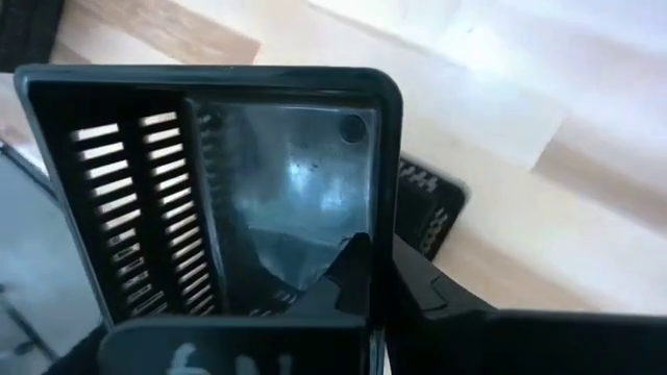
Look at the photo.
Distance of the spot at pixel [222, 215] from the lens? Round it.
17 cm

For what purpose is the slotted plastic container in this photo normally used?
It is normally used for holding, carrying or organising small items.

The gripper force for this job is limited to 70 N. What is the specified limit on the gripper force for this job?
70 N

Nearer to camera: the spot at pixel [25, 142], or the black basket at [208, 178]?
the black basket at [208, 178]

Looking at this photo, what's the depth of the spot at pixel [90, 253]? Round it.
12 cm

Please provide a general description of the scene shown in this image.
A dark plastic basket with rows of slots in one side is held up close to the camera, with dark gripper parts at the bottom of the view. Another dark slotted object is partly visible behind it, above a pale wood-patterned surface. A greyish area appears at the left edge.

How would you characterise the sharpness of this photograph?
The photograph is somewhat soft and blurred, particularly in the background.

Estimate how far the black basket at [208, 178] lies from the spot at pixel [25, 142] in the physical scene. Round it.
45 cm

